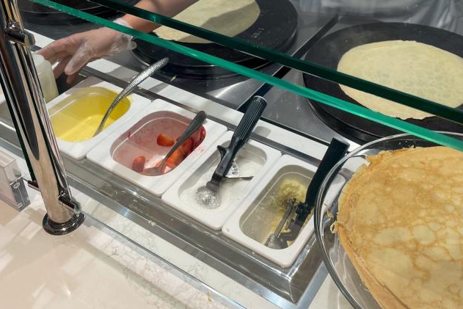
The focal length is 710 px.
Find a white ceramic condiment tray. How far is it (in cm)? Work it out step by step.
Pixel: (150, 147)
Edge pixels: (95, 163), (223, 126)
Span in pixels = √((223 - 95)² + (163 - 126)²) = 133 px
Physical span ≈ 19.2 cm
Distance = focal length · physical span / span in pixels = 710 · 19.2 / 133 = 102.5 cm
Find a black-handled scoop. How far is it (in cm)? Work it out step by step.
Pixel: (230, 153)
Edge pixels: (202, 205), (260, 97)
Span in pixels = √((260 - 202)² + (205 - 97)²) = 123 px
Physical span ≈ 16.7 cm
Distance = focal length · physical span / span in pixels = 710 · 16.7 / 123 = 96.4 cm
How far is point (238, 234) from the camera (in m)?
0.877
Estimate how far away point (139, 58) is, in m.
1.095
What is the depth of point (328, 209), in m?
0.888
